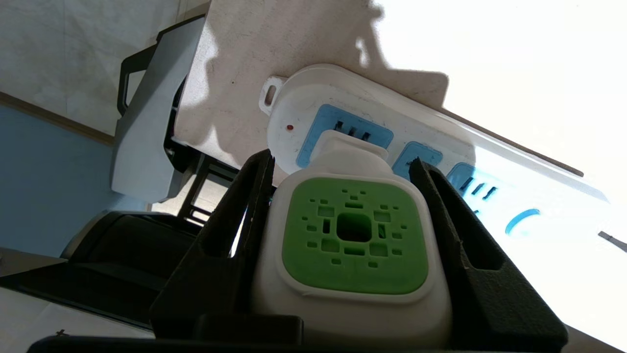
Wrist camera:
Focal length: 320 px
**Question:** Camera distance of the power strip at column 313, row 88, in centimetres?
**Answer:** 13.3 cm

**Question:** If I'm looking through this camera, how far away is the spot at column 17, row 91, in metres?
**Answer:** 1.042 m

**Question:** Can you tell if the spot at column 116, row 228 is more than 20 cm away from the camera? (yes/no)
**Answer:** yes

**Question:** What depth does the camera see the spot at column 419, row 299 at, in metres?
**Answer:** 0.074 m

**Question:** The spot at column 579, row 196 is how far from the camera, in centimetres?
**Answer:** 14.7 cm

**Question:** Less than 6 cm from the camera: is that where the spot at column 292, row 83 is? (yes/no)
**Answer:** no

